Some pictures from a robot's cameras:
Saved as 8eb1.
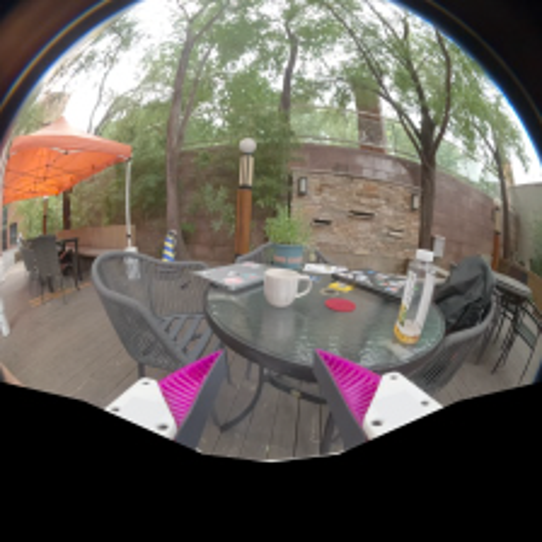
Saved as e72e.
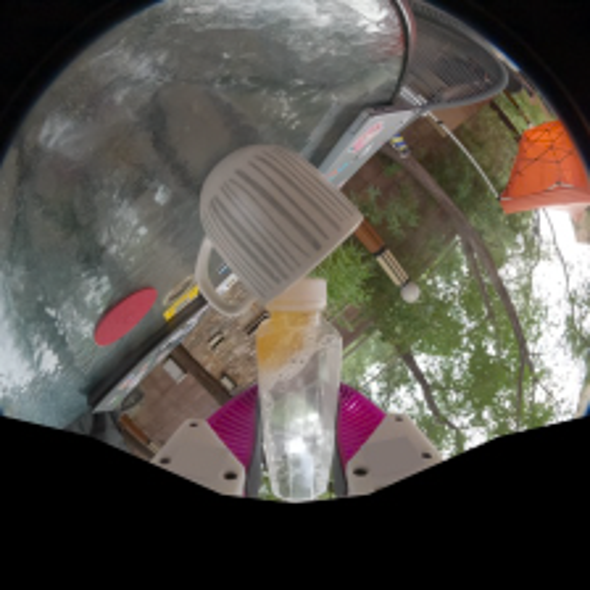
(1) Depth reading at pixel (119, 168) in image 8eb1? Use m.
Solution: 2.89 m.
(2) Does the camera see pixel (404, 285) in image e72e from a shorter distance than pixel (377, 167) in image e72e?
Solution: Yep.
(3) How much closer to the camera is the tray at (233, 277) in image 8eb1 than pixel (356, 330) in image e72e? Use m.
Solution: 2.53 m.
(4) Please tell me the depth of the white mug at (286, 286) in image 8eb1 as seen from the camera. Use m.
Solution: 0.52 m.
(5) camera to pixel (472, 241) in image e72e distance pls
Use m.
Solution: 2.40 m.
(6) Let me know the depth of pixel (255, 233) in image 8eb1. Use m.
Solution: 3.28 m.
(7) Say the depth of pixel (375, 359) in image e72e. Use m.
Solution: 3.36 m.
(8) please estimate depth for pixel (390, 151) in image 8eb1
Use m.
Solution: 3.01 m.
